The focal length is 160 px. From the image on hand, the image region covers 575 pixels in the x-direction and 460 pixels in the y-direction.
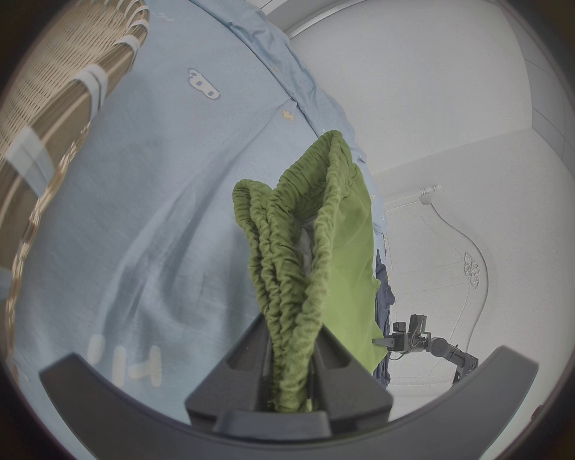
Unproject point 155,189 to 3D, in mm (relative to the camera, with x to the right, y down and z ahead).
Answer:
(-83, -26, 78)

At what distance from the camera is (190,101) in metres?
0.107

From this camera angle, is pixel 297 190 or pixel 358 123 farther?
pixel 358 123

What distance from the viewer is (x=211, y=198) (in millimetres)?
112

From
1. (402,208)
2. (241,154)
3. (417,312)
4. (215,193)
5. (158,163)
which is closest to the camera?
(158,163)

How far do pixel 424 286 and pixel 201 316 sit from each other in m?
1.111

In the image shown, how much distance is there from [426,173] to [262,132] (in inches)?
65.62

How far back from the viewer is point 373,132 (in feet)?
3.912

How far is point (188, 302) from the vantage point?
3.21 inches

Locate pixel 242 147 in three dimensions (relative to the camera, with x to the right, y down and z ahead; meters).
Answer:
(-0.048, -0.089, 0.151)

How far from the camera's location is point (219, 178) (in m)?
0.121

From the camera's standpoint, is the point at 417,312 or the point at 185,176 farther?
the point at 417,312

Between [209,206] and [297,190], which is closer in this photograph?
[297,190]

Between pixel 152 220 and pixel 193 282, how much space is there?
4.6cm

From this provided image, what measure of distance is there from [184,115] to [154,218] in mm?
101

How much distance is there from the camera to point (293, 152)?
0.245 metres

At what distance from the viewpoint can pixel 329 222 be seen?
6.7cm

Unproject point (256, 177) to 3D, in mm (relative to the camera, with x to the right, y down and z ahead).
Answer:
(-33, -56, 160)

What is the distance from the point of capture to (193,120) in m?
0.108

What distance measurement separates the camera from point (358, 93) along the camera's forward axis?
95.2cm

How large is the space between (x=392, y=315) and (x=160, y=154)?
3.712 ft

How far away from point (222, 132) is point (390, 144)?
171.4 centimetres

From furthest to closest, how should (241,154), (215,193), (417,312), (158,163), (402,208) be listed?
(402,208) → (417,312) → (241,154) → (215,193) → (158,163)
